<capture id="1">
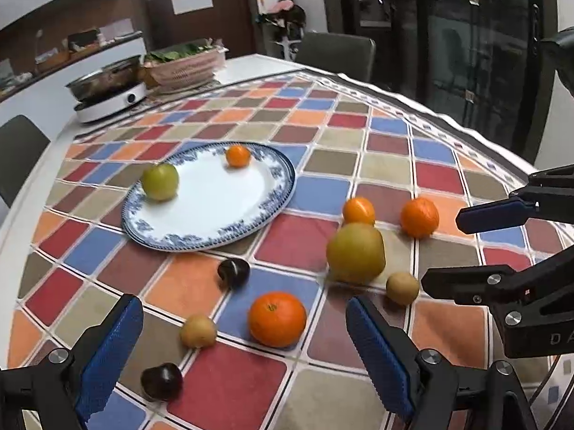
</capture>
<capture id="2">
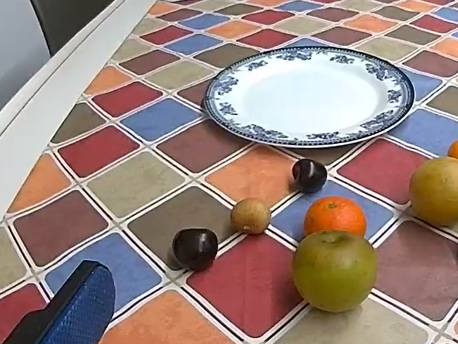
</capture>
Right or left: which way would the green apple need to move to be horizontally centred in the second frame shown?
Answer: Left
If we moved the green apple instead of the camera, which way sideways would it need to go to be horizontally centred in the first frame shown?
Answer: Right
